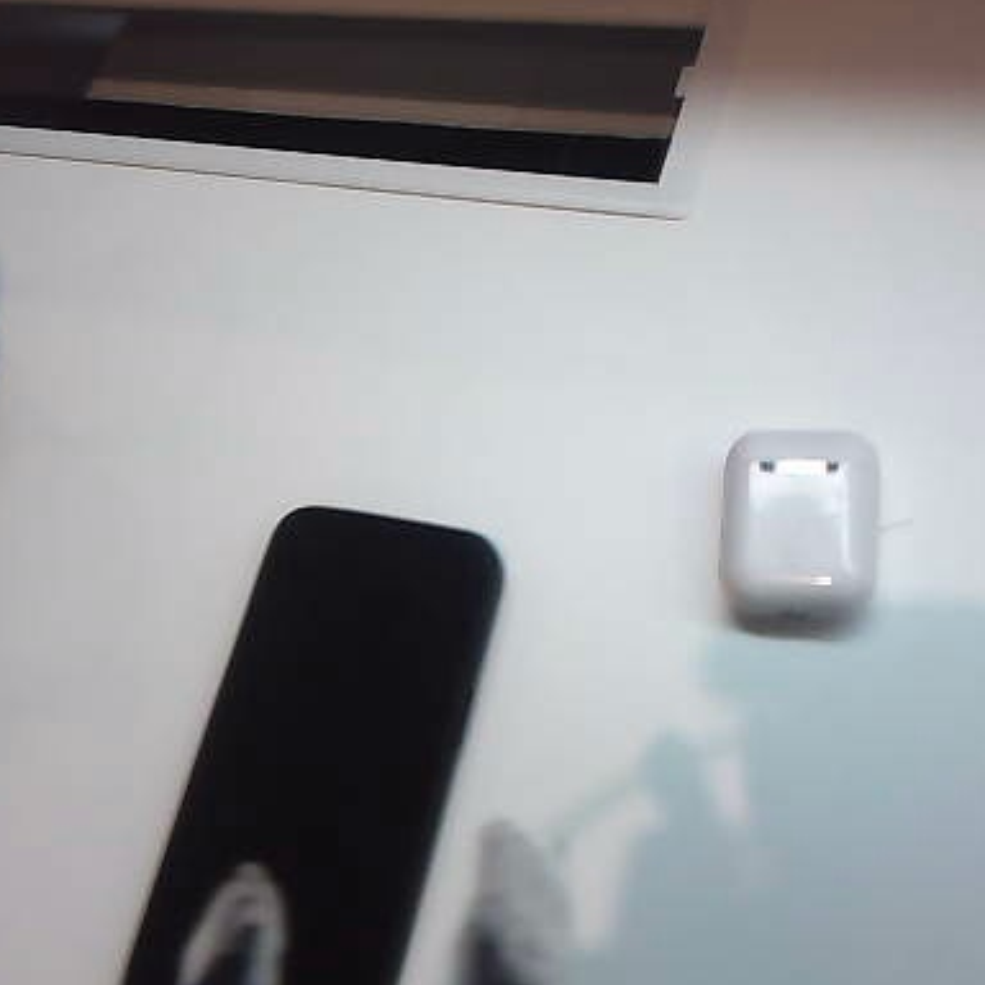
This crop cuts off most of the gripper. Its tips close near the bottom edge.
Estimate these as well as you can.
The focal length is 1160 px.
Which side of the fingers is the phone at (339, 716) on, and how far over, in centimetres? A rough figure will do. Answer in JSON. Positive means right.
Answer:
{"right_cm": -4}
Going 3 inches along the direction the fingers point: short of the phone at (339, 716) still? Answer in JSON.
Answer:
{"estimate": true}
